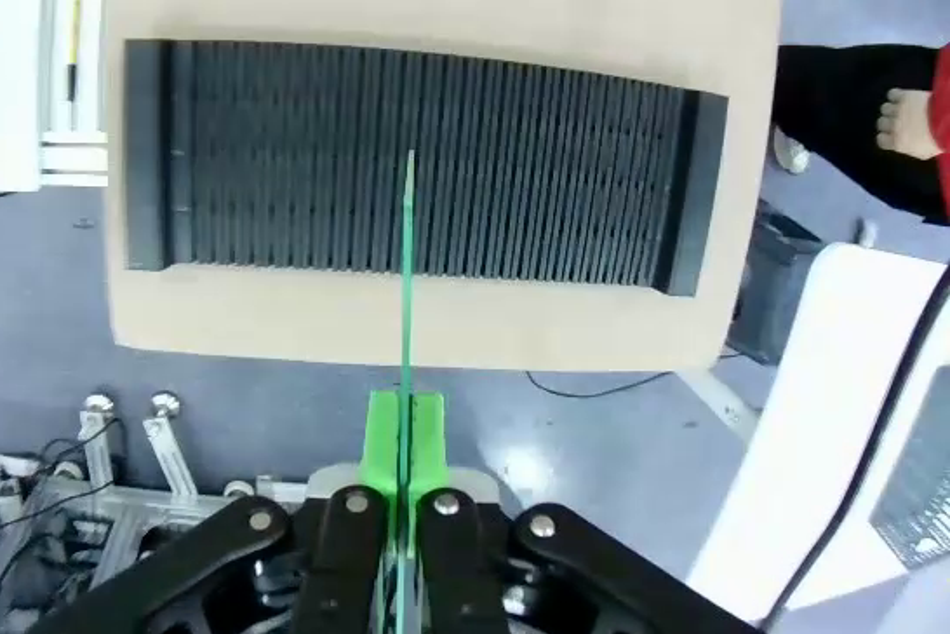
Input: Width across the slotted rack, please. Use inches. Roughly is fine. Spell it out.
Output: Seven inches.
